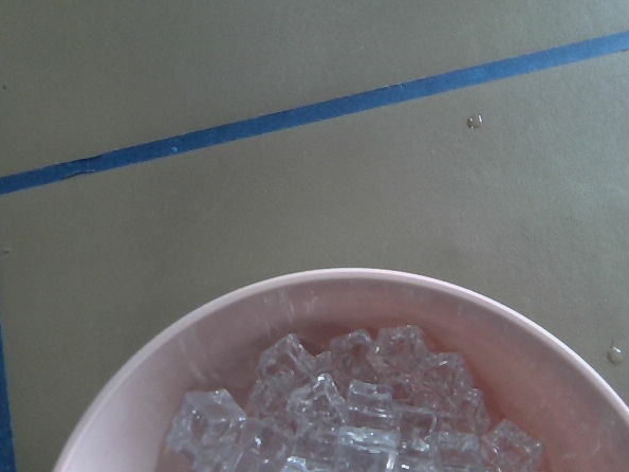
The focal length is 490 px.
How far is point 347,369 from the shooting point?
0.691 ft

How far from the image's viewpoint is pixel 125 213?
0.271 metres

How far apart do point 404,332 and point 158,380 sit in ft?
0.326

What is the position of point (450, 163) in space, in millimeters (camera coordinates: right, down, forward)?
(73, -39, 259)

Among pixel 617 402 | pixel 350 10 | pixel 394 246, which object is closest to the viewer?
pixel 617 402

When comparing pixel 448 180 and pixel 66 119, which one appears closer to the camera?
pixel 448 180

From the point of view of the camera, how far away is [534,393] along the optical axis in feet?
0.591

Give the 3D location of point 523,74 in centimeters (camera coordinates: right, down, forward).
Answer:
(11.3, -8.7, 26.3)

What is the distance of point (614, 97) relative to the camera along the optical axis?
10.12 inches

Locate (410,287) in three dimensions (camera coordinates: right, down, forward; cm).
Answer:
(3.1, 1.6, 15.5)

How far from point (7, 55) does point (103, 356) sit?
0.610ft

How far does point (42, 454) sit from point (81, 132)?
17.4 centimetres

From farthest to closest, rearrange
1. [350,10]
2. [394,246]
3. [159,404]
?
[350,10] → [394,246] → [159,404]

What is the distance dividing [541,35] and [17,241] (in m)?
0.310

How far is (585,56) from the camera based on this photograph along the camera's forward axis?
0.859 feet

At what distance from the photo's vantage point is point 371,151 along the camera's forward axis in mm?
264

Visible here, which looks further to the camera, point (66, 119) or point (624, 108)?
point (66, 119)

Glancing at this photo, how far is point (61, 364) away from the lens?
261mm

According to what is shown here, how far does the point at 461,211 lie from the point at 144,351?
171 millimetres

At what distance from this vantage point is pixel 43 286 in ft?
0.881

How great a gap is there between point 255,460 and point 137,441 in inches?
1.90

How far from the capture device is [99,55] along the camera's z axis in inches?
11.27

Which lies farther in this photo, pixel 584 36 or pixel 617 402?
pixel 584 36
